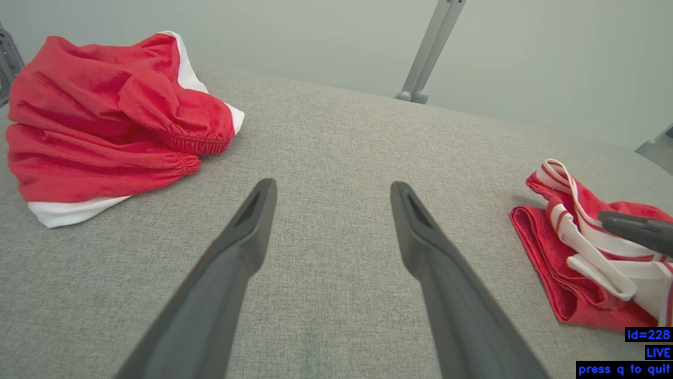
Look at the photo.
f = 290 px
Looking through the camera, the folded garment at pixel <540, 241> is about twenty-six centimetres away.
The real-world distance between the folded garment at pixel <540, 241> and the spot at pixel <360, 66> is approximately fifty-six centimetres.
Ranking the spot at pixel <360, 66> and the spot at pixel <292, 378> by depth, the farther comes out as the spot at pixel <360, 66>.
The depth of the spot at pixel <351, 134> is thirty-three centimetres.
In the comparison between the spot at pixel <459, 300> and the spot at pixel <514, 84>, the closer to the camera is the spot at pixel <459, 300>.
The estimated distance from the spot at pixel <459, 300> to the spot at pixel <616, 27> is one hundred centimetres.
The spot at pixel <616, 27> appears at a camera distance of sixty-seven centimetres.
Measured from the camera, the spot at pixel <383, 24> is sixty-two centimetres away.
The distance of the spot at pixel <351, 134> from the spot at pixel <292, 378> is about twenty-four centimetres.
